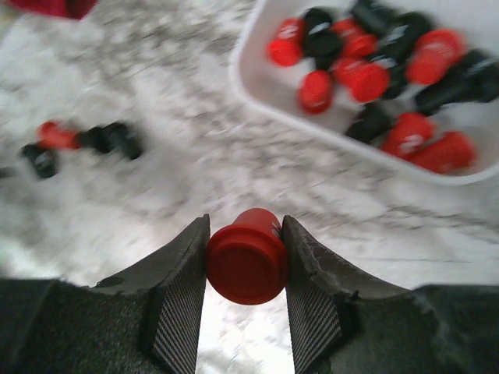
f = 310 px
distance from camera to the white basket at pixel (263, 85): 34.1 cm
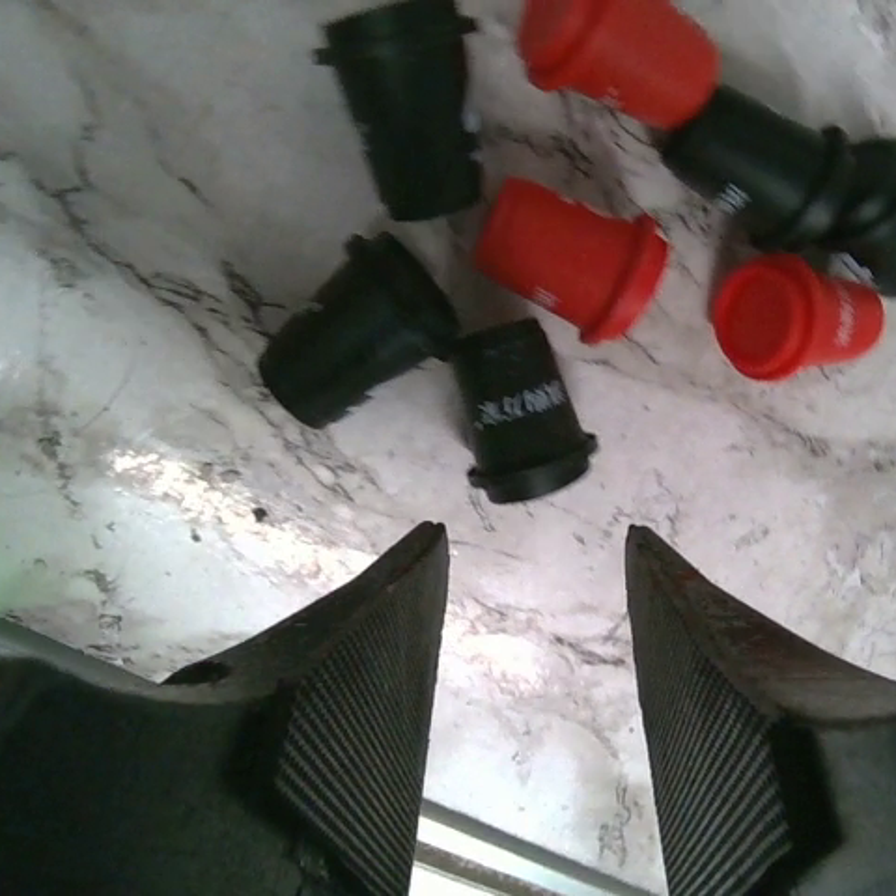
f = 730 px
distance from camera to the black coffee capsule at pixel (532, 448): 18.4 cm
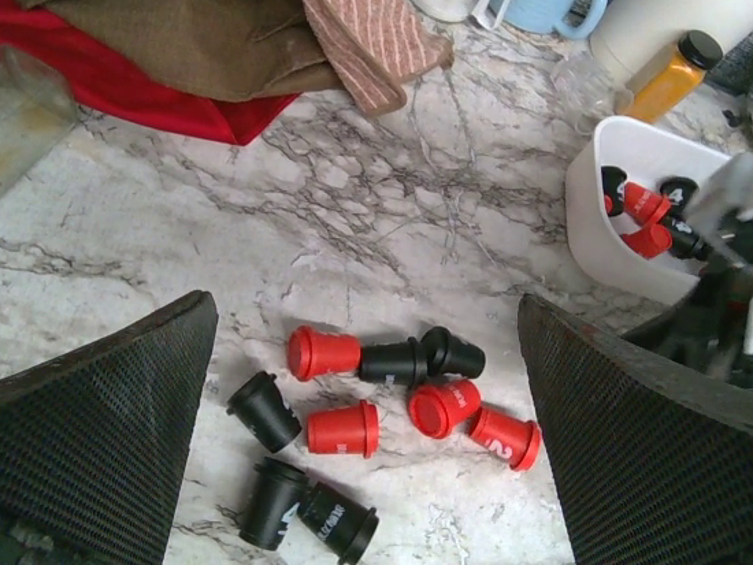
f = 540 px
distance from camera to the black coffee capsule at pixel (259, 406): 31.6 cm
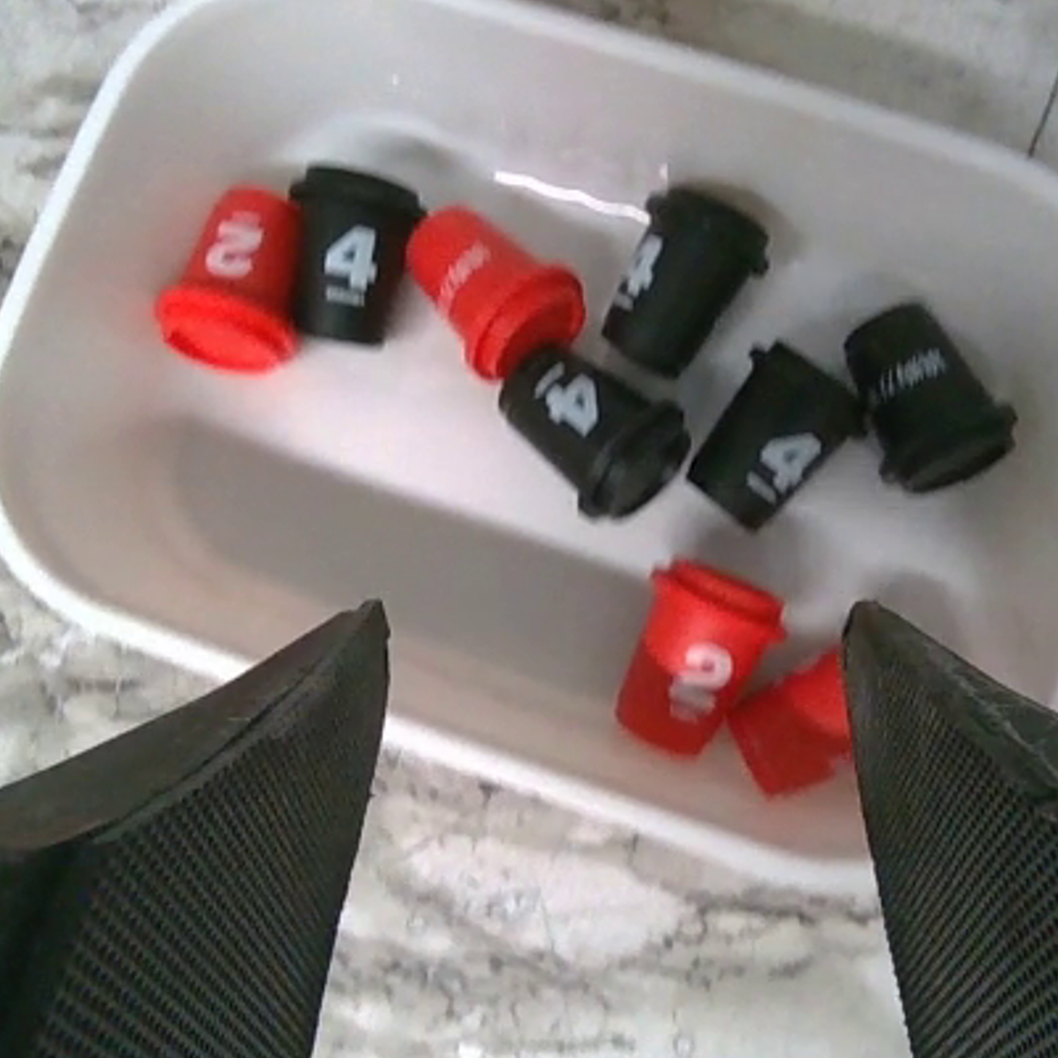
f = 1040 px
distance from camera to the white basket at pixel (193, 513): 28.2 cm
